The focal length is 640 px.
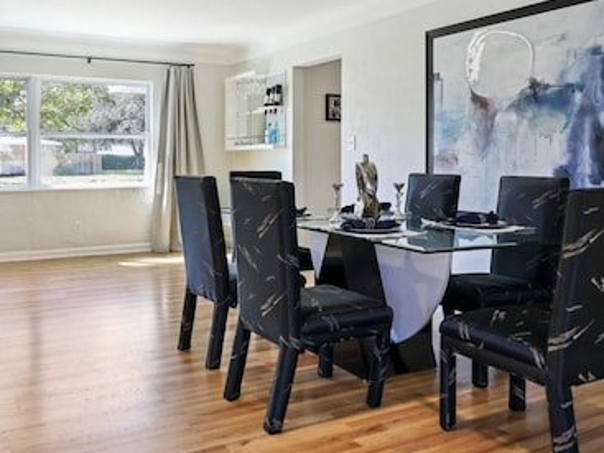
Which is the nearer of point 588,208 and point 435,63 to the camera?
point 588,208

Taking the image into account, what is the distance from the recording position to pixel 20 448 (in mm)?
2355

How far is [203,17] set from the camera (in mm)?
5791

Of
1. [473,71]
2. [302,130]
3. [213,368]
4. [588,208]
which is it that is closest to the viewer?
[588,208]

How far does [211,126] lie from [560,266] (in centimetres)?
606

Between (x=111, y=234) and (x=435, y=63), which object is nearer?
(x=435, y=63)

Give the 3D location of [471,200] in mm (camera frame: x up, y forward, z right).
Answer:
(187, 4472, 1161)

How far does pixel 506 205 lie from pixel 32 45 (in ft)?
17.1

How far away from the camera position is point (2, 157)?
657 centimetres

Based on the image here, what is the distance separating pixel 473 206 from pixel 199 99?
4.16 m

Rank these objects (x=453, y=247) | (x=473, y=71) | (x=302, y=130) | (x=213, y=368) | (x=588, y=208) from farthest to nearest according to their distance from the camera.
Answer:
1. (x=302, y=130)
2. (x=473, y=71)
3. (x=213, y=368)
4. (x=453, y=247)
5. (x=588, y=208)

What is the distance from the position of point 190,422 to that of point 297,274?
754 millimetres

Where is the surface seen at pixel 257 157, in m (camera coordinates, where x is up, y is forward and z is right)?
(0.81, 7.41, -0.53)

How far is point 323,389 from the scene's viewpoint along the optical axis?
302 centimetres

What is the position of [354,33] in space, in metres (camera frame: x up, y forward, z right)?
(1.69, 5.54, 0.46)

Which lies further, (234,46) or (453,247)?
(234,46)

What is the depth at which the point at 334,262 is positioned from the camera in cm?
335

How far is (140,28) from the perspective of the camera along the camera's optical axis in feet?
20.7

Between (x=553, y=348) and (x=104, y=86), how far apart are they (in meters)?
6.17

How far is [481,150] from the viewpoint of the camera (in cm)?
435

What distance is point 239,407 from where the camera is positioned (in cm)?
279

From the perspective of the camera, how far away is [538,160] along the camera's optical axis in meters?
3.96

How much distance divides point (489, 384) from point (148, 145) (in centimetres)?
531
